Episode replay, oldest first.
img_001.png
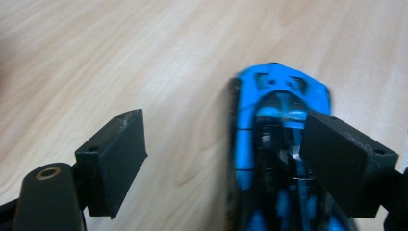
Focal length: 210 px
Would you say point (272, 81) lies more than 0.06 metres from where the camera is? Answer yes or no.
Yes
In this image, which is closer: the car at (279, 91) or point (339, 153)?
Point (339, 153)
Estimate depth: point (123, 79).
Around 0.169 metres
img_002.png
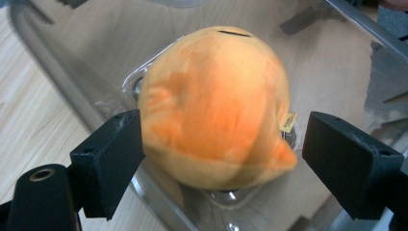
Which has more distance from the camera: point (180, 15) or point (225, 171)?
Point (180, 15)
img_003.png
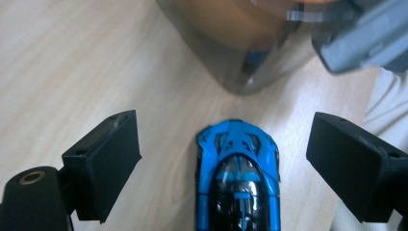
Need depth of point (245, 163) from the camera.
Around 0.164 metres
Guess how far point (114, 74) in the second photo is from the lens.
Around 0.260 metres
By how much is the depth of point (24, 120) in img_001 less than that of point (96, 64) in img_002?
0.115 metres
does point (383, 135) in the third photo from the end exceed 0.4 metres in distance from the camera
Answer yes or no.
No
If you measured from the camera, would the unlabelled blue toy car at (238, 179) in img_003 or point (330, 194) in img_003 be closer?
The unlabelled blue toy car at (238, 179) in img_003
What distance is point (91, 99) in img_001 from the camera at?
Around 0.160 metres
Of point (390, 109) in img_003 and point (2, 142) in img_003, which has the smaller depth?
Point (2, 142) in img_003
